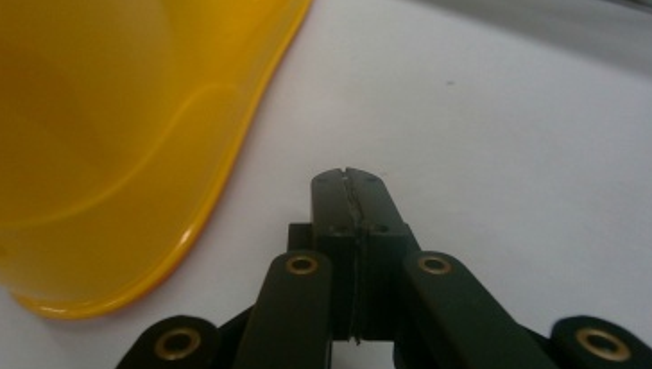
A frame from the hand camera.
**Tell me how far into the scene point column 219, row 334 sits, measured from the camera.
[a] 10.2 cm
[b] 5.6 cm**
[b]

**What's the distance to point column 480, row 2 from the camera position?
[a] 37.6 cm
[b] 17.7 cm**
[b]

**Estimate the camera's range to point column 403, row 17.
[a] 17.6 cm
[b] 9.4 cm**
[a]

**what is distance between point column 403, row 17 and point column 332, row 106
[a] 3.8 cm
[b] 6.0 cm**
[b]

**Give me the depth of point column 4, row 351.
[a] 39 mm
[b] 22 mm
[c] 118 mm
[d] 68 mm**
[c]

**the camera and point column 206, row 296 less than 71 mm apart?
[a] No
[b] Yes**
[a]

